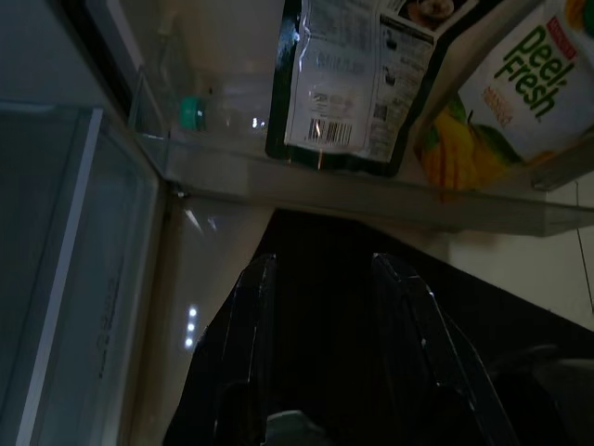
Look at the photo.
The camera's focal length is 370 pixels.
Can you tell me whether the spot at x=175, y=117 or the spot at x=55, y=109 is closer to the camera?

Should be the spot at x=175, y=117.

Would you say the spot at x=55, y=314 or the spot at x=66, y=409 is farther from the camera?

I'd go with the spot at x=66, y=409.

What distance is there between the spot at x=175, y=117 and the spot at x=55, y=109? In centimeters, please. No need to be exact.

Close to 17 cm.

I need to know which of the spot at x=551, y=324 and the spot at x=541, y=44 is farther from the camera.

My answer is the spot at x=551, y=324.

